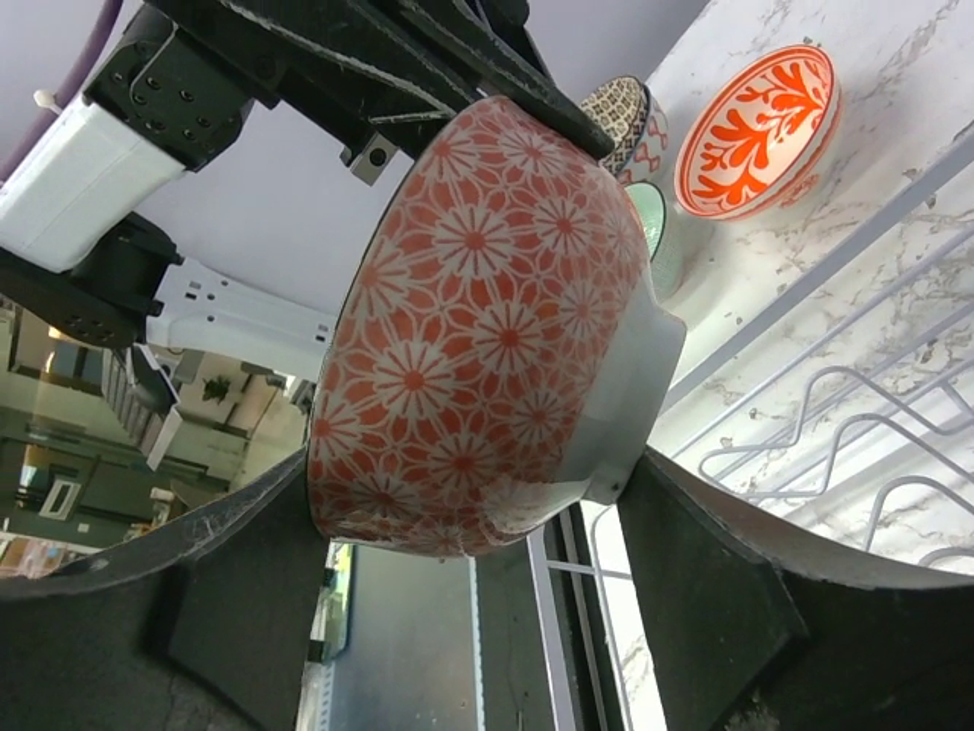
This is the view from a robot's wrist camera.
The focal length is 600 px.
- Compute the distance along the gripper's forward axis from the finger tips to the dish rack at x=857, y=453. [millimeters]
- 82mm.
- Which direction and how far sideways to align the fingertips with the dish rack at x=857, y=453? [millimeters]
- Right 196mm.
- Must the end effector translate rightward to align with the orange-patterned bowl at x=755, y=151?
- Yes.
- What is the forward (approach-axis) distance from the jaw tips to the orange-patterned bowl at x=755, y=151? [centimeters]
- 30.3cm.
